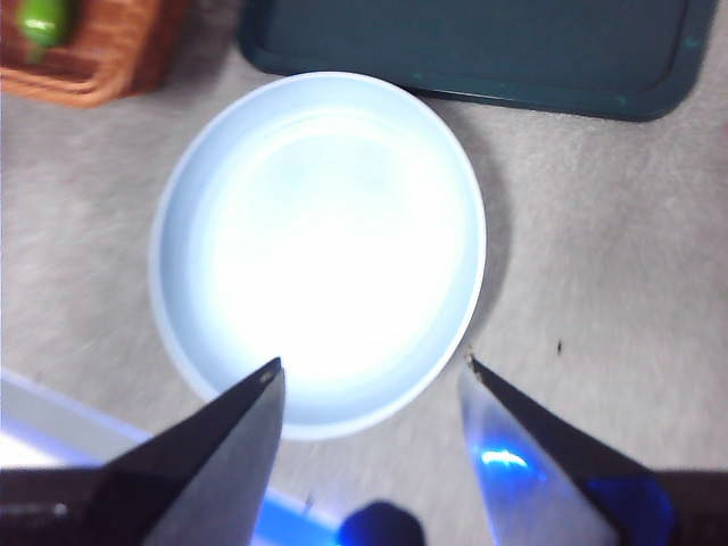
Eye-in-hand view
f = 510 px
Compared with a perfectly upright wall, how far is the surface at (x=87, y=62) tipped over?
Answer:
85°
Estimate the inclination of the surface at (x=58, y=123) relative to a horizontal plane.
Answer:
0°
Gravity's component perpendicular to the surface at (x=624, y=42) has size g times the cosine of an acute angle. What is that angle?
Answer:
2°
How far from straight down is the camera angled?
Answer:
19°
